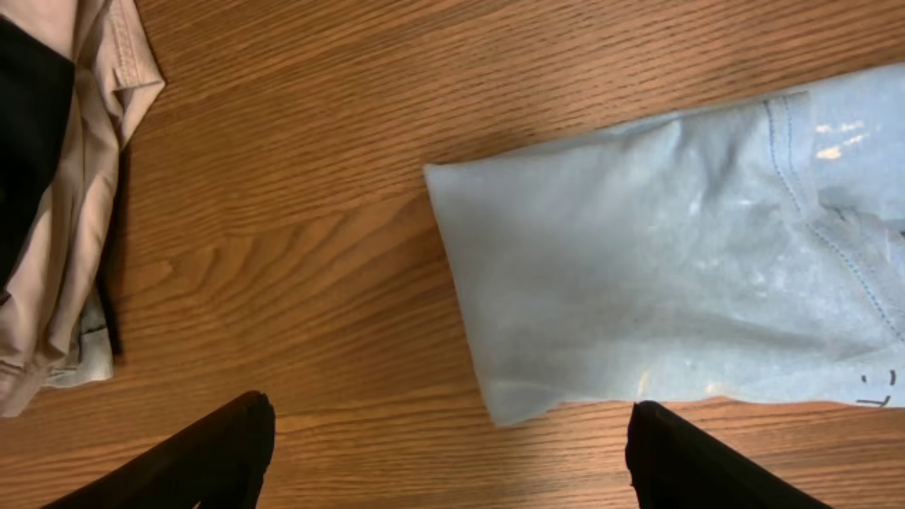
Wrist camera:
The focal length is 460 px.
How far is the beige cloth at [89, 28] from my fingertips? Something like 12.2 in.
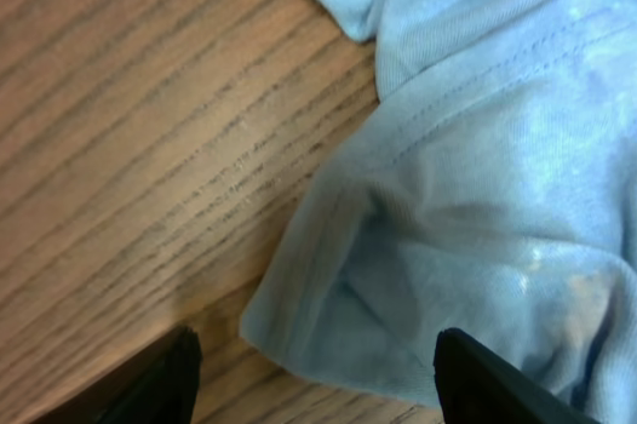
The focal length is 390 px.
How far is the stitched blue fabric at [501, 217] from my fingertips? Something like 2.5 in.
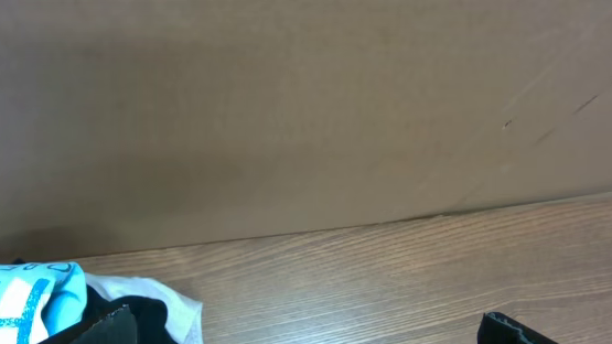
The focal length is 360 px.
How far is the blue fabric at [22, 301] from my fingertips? Something like 9.3 in.
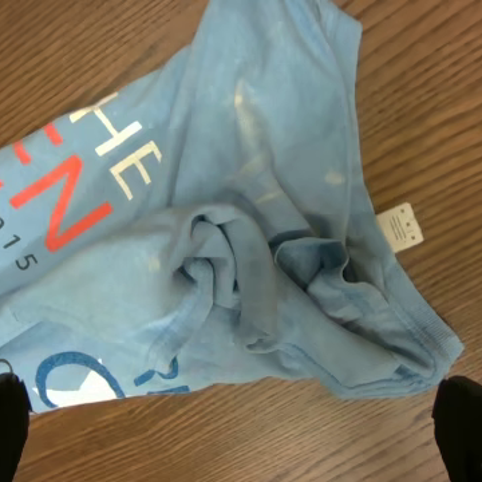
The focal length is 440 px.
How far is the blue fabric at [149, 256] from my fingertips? Something like 6.2 in.
